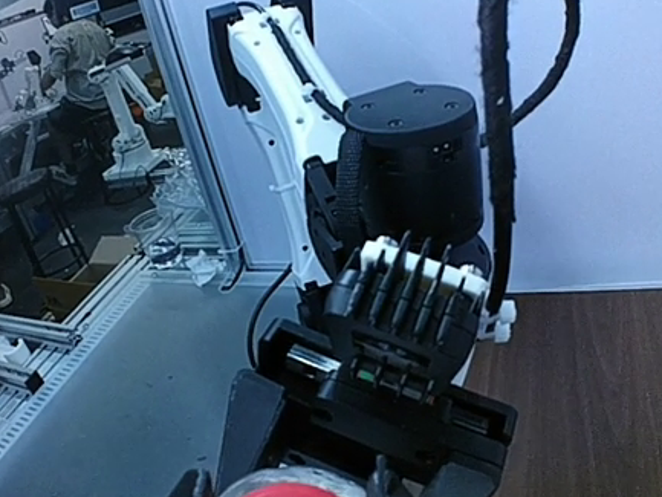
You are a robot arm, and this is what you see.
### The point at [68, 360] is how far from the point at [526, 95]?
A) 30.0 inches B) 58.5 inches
A

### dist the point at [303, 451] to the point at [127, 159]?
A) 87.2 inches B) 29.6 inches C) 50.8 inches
C

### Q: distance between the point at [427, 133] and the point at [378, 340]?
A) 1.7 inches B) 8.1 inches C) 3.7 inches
C

